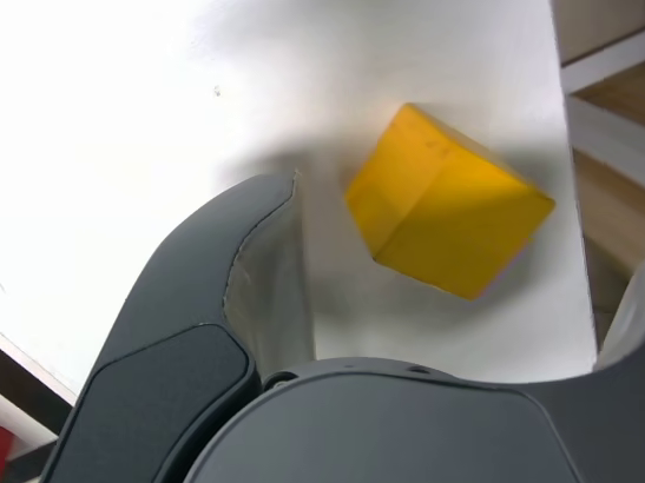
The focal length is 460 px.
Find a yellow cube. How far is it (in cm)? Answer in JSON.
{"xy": [445, 216], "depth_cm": 12.9}
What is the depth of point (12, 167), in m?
0.144
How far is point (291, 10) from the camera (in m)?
0.133
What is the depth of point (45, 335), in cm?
17.9
